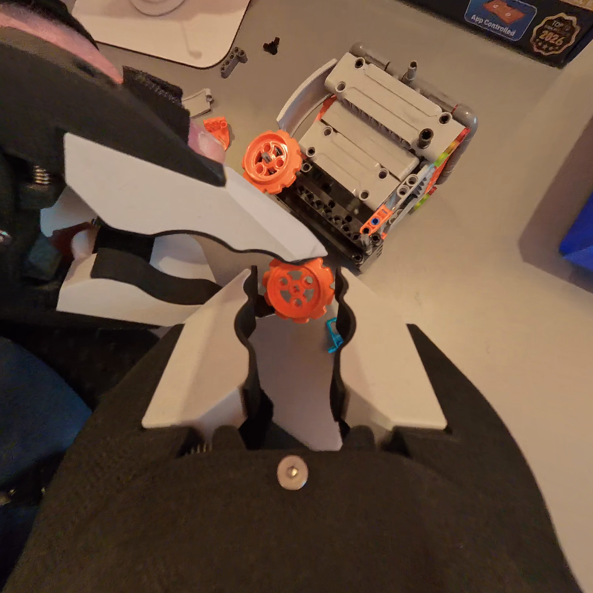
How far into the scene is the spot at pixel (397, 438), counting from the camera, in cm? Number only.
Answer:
6.2
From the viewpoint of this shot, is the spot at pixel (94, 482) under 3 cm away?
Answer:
No
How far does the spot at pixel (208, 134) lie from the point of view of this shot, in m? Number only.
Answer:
0.109
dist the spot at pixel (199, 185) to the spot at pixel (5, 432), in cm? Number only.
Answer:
23.0
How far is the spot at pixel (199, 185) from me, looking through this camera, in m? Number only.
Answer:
0.082
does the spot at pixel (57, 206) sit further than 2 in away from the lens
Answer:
Yes
